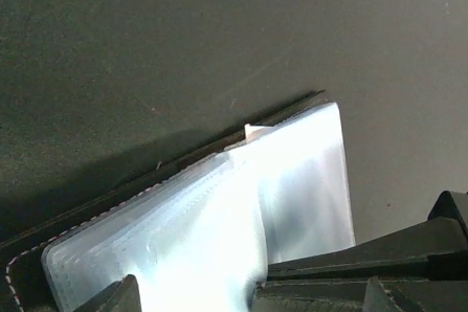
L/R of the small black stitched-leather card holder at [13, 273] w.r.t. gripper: left
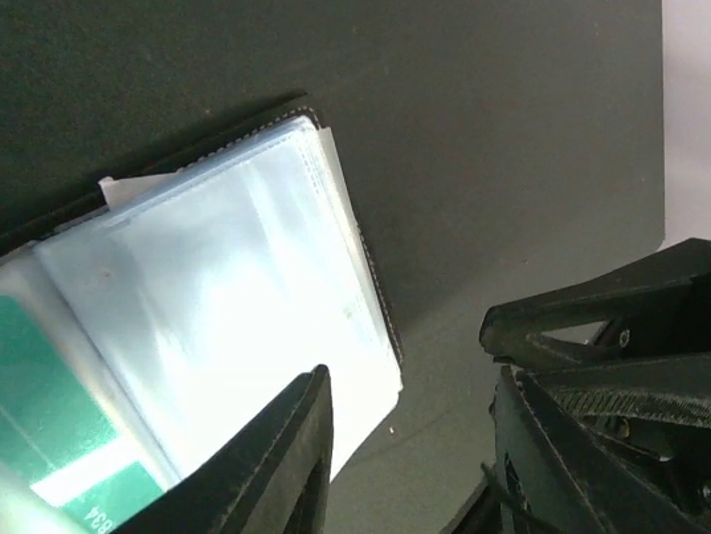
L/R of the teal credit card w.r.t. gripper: left
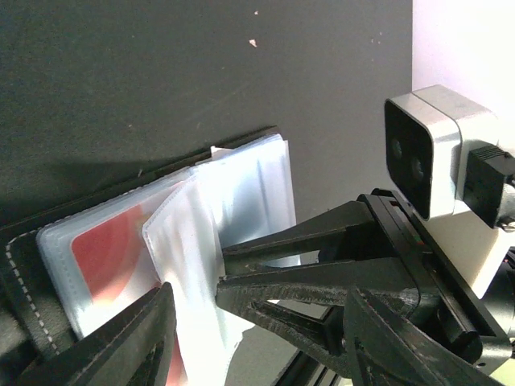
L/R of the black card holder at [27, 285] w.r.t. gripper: left
